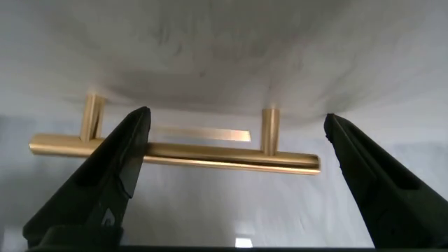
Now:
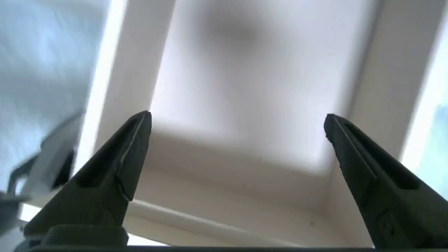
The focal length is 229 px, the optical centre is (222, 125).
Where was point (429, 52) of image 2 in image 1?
out of view
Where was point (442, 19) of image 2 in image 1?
out of view
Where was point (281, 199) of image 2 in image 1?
out of view
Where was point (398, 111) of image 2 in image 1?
out of view
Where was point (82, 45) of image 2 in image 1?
out of view
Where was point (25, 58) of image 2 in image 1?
out of view
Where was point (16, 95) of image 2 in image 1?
out of view
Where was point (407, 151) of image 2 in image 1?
out of view
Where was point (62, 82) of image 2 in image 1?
out of view
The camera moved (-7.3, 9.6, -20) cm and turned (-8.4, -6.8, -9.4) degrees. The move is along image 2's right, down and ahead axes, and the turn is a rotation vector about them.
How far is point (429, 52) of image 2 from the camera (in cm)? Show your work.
Match in image 1: out of view, so can't triangulate
Estimated depth: about 23.2 cm
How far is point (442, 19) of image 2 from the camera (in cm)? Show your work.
Match in image 1: out of view, so can't triangulate
Estimated depth: about 22.7 cm
